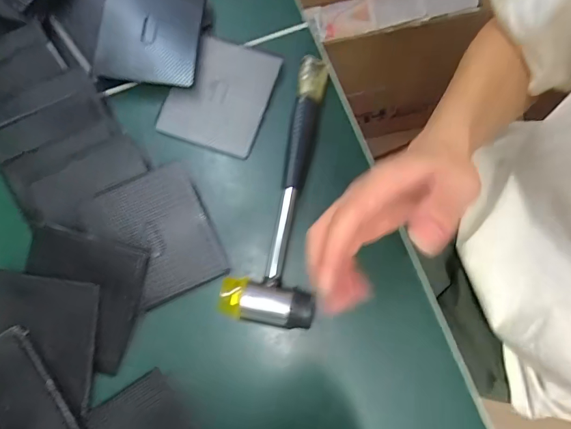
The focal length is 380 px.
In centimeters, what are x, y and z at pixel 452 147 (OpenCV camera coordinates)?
(12.1, -4.9, 27.6)

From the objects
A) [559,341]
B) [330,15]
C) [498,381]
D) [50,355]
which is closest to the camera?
[50,355]

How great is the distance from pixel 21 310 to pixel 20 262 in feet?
0.131

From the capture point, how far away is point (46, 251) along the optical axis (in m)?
0.323

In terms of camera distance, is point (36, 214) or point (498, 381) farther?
point (498, 381)

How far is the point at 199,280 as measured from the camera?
340 millimetres

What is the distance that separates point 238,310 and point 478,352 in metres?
0.309

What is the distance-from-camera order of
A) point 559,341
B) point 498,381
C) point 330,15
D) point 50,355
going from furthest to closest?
point 330,15
point 498,381
point 559,341
point 50,355

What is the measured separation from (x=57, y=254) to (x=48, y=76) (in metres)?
0.171

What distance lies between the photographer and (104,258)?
322 millimetres

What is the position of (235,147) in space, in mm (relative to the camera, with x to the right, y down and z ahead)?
(-49, -65, 371)

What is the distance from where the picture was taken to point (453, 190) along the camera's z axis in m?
0.235

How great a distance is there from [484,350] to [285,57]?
39.8cm

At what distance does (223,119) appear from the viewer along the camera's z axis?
1.247 ft

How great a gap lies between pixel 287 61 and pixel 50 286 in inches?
11.71

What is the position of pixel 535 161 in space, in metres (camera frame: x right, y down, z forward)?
(0.241, -0.051, 0.367)

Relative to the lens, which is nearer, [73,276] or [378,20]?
[73,276]

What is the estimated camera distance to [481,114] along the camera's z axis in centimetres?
37.2

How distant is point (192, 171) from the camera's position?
0.361 m

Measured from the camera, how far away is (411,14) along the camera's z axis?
0.883m

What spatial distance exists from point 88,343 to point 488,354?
1.399ft

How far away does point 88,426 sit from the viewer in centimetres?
31.1

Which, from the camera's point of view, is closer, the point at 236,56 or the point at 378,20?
the point at 236,56
